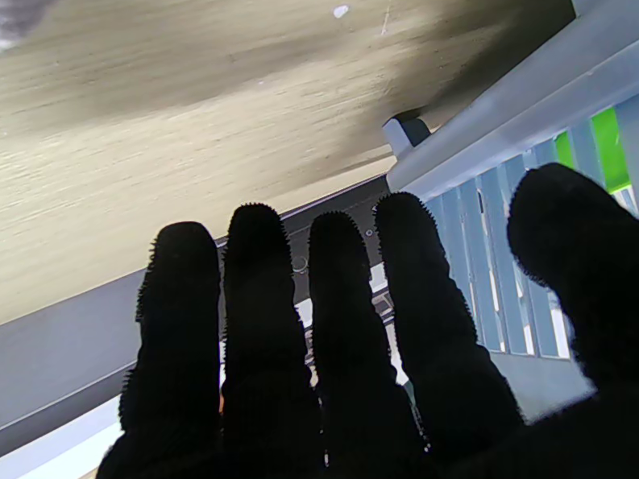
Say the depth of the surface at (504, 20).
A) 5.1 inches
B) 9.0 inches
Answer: B)
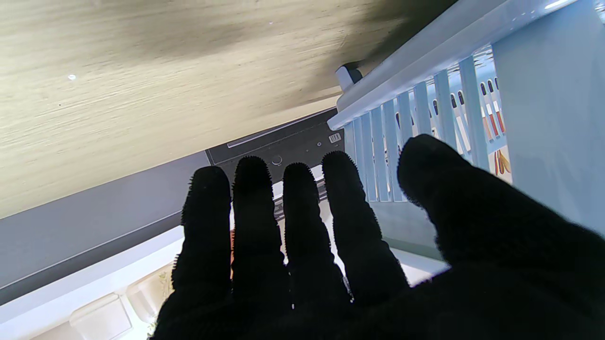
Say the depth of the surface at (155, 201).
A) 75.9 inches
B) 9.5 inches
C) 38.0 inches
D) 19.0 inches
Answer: D)
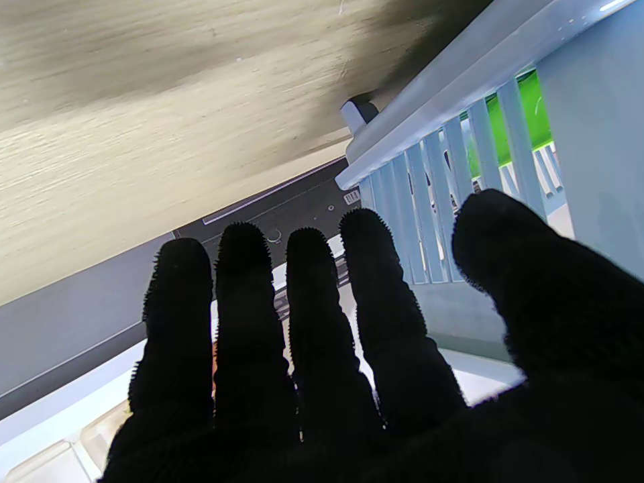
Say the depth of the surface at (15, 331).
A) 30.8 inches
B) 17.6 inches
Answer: B)
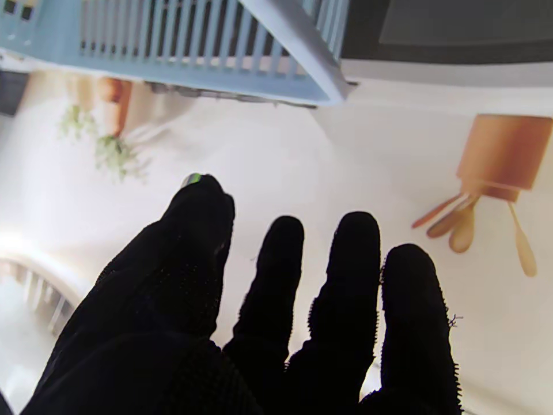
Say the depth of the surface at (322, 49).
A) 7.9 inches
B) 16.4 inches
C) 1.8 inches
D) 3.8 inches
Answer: A)
